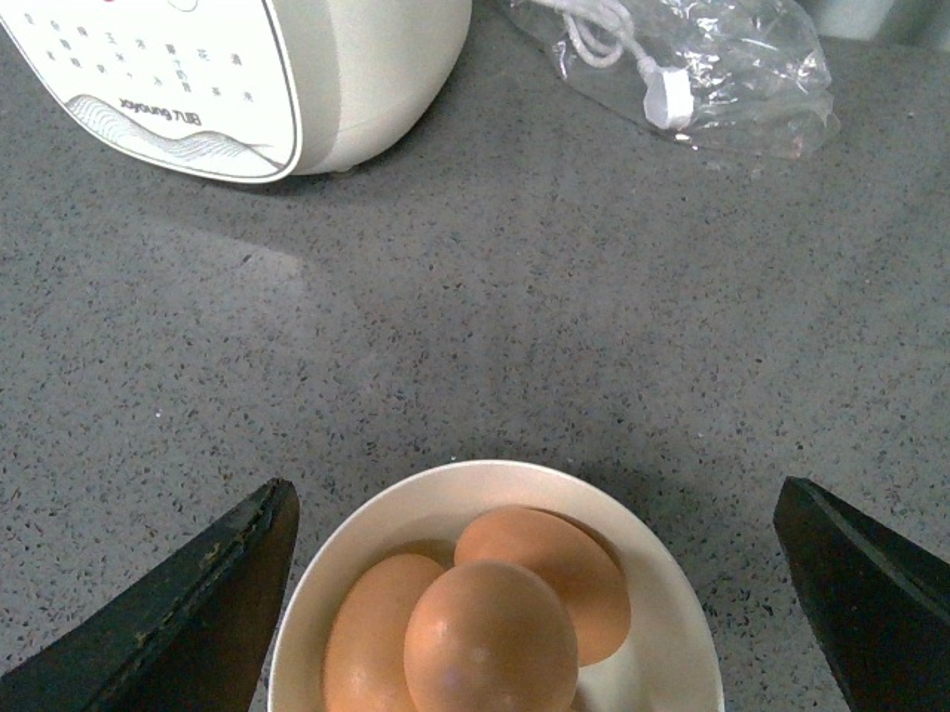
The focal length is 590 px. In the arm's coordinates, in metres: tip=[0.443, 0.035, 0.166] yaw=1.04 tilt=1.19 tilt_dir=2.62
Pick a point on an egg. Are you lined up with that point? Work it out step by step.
Egg: at (490, 640)
Going straight down, the gripper lands at: (514, 575)
Gap right in the image: about -0.005 m
Gap up in the image: about -0.013 m
Image right, in the arm's axes = (cos(yaw), sin(yaw)) = (cos(1.04), sin(1.04)) = (0.506, 0.862)
Image up, in the arm's axes = (-sin(yaw), cos(yaw)) = (-0.862, 0.506)
Move = gap right * image right + gap up * image up = -0.005 * (0.506, 0.862) + (-0.013) * (-0.862, 0.506) = (0.009, -0.011) m
Goal = tip + move = (0.443, 0.035) + (0.009, -0.011) = (0.452, 0.024) m
Length of the move = sqrt(0.009^2 + (-0.011)^2) = 0.014 m
Lined up (within 0.02 m)? 0.014 < 0.02, so yes
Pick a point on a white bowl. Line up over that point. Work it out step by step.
White bowl: at (653, 564)
Going straight down, the gripper lands at: (514, 575)
Gap right in the image: about 0.041 m
Gap up in the image: about 0.015 m
Image right, in the arm's axes = (cos(yaw), sin(yaw)) = (cos(1.04), sin(1.04)) = (0.506, 0.862)
Image up, in the arm's axes = (-sin(yaw), cos(yaw)) = (-0.862, 0.506)
Move = gap right * image right + gap up * image up = 0.041 * (0.506, 0.862) + 0.015 * (-0.862, 0.506) = (0.008, 0.043) m
Goal = tip + move = (0.443, 0.035) + (0.008, 0.043) = (0.451, 0.078) m
Length of the move = sqrt(0.008^2 + 0.043^2) = 0.044 m
Already lined up (within 0.02 m)? 0.044 >= 0.02, so no
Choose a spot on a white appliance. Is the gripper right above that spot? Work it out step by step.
White appliance: at (224, 76)
Going straight down, the gripper lands at: (514, 575)
Gap right in the image: about -0.117 m
Gap up in the image: about 0.203 m
Image right, in the arm's axes = (cos(yaw), sin(yaw)) = (cos(1.04), sin(1.04)) = (0.506, 0.862)
Image up, in the arm's axes = (-sin(yaw), cos(yaw)) = (-0.862, 0.506)
Move = gap right * image right + gap up * image up = -0.117 * (0.506, 0.862) + 0.203 * (-0.862, 0.506) = (-0.234, 0.002) m
Goal = tip + move = (0.443, 0.035) + (-0.234, 0.002) = (0.209, 0.037) m
Length of the move = sqrt((-0.234)^2 + 0.002^2) = 0.234 m
Lined up (within 0.02 m)? 0.234 >= 0.02, so no
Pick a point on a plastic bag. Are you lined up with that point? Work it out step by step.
Plastic bag: at (683, 67)
Going straight down, the gripper lands at: (514, 575)
Gap right in the image: about 0.107 m
Gap up in the image: about 0.298 m
Image right, in the arm's axes = (cos(yaw), sin(yaw)) = (cos(1.04), sin(1.04)) = (0.506, 0.862)
Image up, in the arm's axes = (-sin(yaw), cos(yaw)) = (-0.862, 0.506)
Move = gap right * image right + gap up * image up = 0.107 * (0.506, 0.862) + 0.298 * (-0.862, 0.506) = (-0.203, 0.243) m
Goal = tip + move = (0.443, 0.035) + (-0.203, 0.243) = (0.240, 0.278) m
Length of the move = sqrt((-0.203)^2 + 0.243^2) = 0.317 m
Lined up (within 0.02 m)? 0.317 >= 0.02, so no
